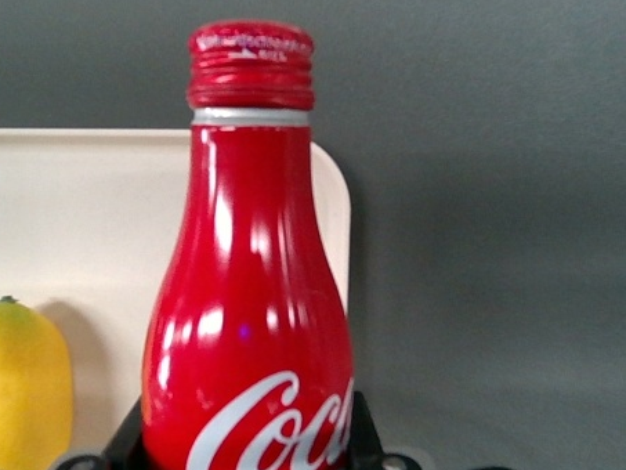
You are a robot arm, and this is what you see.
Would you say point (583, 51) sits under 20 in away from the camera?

Yes

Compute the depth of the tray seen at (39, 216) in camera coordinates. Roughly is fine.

9 in

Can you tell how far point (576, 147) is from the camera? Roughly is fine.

9 in

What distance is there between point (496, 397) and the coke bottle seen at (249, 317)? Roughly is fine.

7 in

